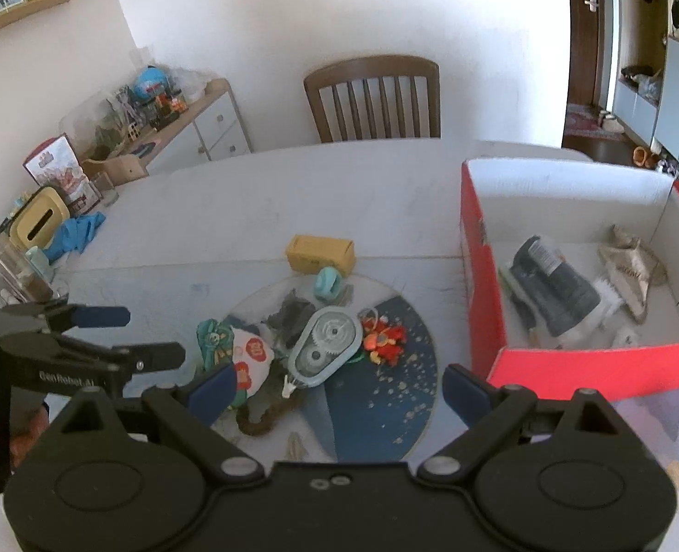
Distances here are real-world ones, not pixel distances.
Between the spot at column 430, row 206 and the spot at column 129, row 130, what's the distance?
Around 1068 millimeters.
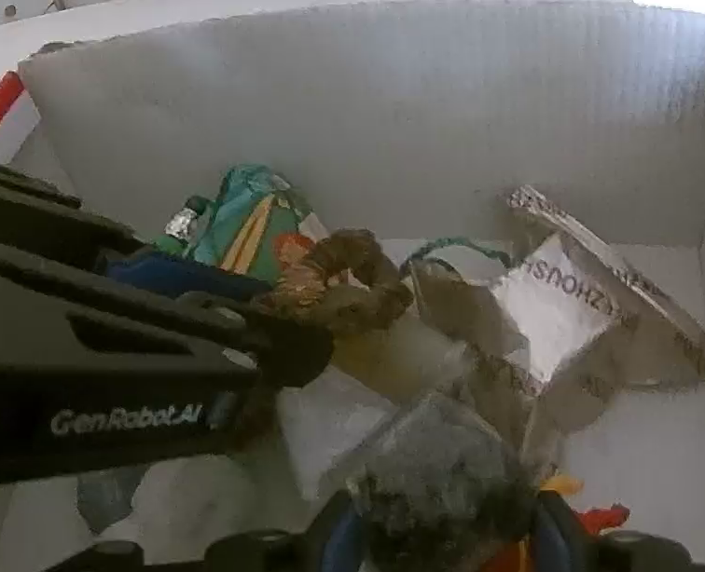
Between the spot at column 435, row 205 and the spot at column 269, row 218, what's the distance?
Around 74 millimeters.
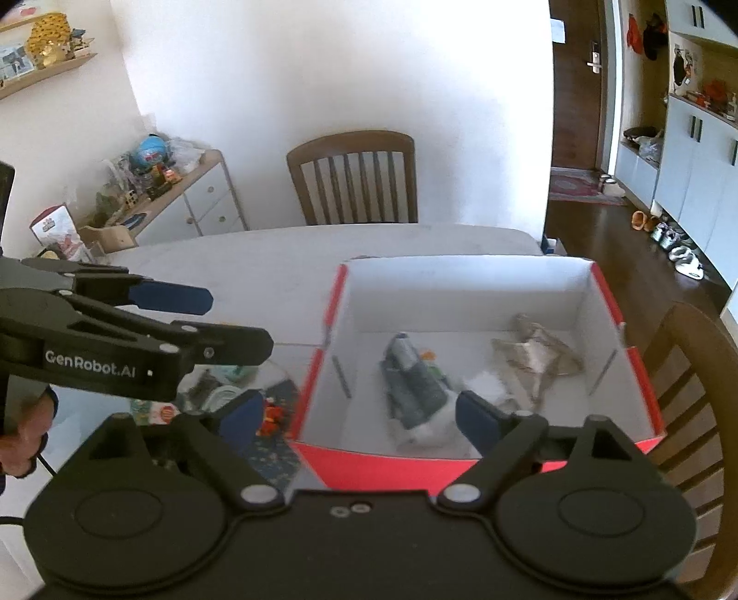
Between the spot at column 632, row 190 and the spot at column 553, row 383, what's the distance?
Around 2733 millimeters.
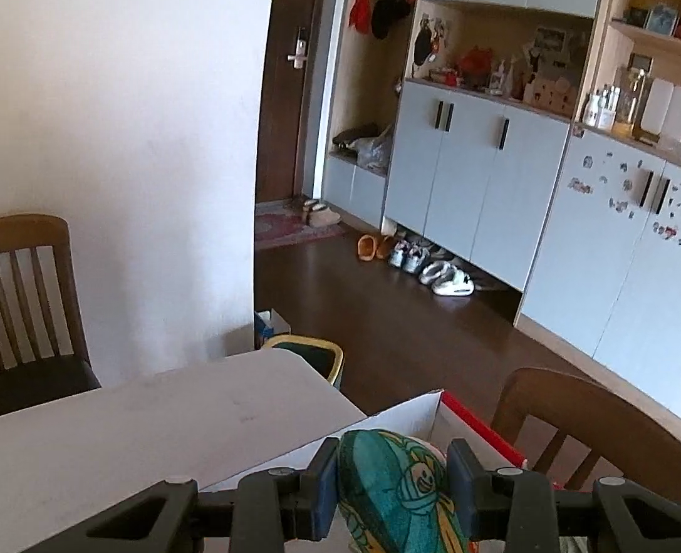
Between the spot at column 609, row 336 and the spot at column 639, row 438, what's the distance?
Around 1434 millimeters.
